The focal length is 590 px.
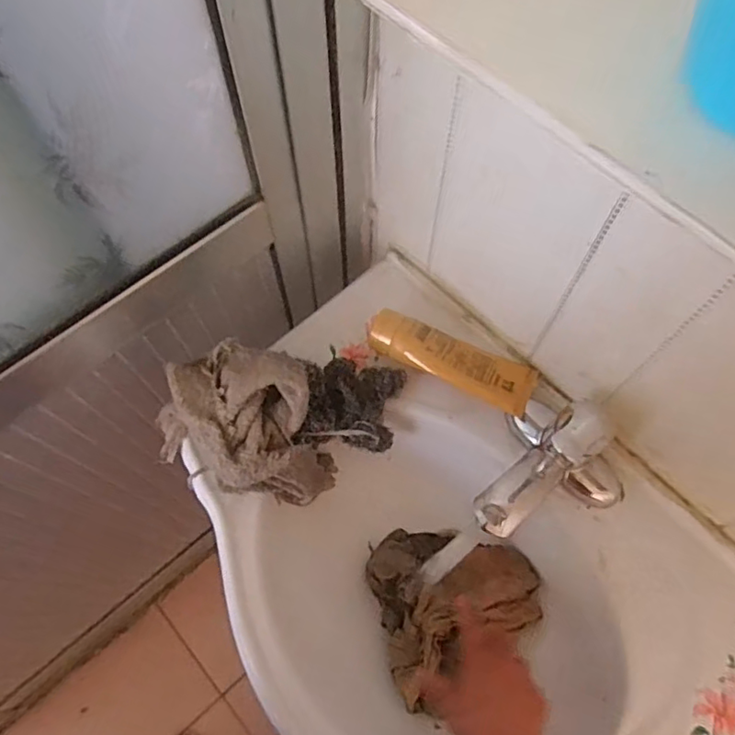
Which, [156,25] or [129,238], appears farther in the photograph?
[129,238]

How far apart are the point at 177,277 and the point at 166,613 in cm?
94.5

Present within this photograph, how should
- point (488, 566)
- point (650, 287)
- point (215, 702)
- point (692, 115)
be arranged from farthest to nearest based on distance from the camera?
1. point (215, 702)
2. point (488, 566)
3. point (650, 287)
4. point (692, 115)

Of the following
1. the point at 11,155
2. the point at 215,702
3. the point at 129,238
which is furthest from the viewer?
the point at 215,702

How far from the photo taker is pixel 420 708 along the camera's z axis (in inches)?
22.13

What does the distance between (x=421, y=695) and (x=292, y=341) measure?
388 mm

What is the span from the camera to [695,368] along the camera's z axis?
45.3 centimetres

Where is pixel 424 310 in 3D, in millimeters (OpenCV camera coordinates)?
(68, -68, 696)

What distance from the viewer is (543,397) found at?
2.110 ft

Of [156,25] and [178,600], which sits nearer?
[156,25]

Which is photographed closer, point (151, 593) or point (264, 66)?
point (264, 66)

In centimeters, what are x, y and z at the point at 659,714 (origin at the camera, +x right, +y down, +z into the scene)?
(25.6, 30.4, 51.6)

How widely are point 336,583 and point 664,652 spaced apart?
12.52 inches

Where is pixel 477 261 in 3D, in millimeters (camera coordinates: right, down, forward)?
(111, -107, 594)

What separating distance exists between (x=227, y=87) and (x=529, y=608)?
588mm

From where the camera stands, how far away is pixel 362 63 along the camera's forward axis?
0.504m

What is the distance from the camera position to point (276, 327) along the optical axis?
0.756 metres

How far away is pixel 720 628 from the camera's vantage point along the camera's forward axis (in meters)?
0.542

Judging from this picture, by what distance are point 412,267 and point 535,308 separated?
18.4cm

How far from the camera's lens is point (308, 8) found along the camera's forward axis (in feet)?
1.425

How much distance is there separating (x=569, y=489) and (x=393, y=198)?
36.0 centimetres

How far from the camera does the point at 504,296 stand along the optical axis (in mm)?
593

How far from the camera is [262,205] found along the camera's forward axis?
57.3 cm
